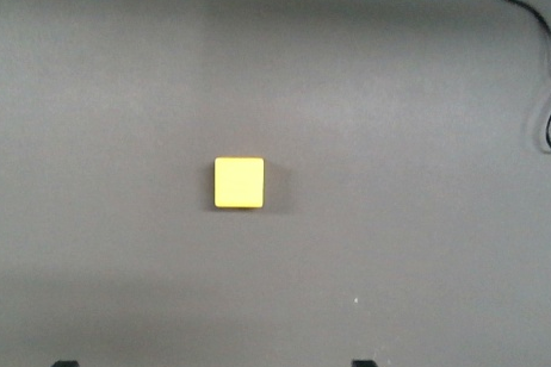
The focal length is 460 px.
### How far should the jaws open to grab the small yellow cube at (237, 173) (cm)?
4.9 centimetres

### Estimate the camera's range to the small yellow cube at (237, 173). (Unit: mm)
476 millimetres

